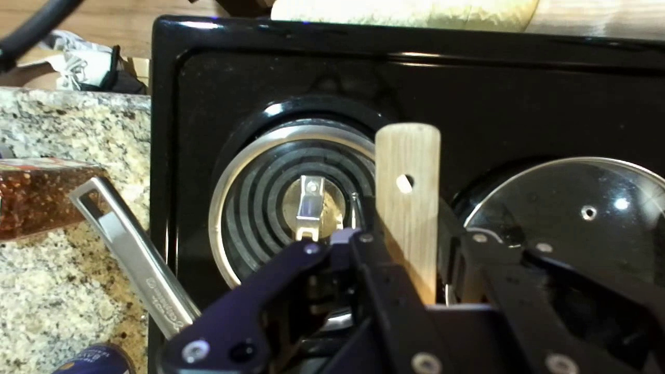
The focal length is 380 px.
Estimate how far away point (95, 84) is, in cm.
73.1
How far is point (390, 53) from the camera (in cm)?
31.0
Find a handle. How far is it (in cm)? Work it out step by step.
Position in the image: (172, 308)
Edge pixels: (120, 265), (152, 243)
Span in pixels = √((152 − 120)² + (265 − 243)²) = 39 px
Actual span ≈ 2.2 cm
Distance = focal length × actual span / span in pixels = 380 × 2.2 / 39 = 21.4 cm
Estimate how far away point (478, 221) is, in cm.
29.8
